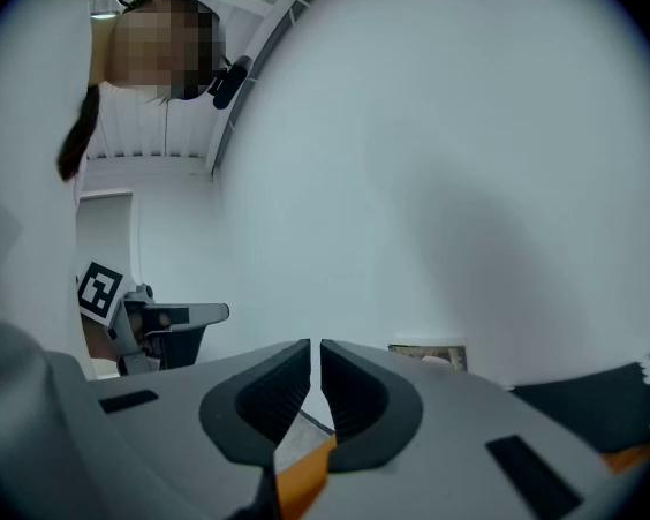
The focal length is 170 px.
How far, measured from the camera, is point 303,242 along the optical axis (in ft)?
2.538

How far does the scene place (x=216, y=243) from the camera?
1.777m

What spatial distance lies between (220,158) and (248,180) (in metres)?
1.165

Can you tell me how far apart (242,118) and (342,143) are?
1.375m

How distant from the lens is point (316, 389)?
79.8cm

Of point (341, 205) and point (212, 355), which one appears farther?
point (212, 355)

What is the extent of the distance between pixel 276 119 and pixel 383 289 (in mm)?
1080

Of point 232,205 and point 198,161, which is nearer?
point 232,205

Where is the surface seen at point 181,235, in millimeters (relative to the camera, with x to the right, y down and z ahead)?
(-1573, -271, 1553)

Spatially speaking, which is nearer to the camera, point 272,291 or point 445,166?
point 445,166

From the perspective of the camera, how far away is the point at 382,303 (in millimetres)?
526

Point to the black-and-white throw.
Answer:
[639, 390]

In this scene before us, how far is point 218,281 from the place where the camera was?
1.716 meters

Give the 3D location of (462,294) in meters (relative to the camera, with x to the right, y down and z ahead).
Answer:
(0.329, 0.081, 0.358)

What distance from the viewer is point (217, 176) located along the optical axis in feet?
6.050

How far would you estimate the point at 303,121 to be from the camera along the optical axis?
0.678 meters

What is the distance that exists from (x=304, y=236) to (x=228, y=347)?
5.339 ft

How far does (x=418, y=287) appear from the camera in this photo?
1.439ft
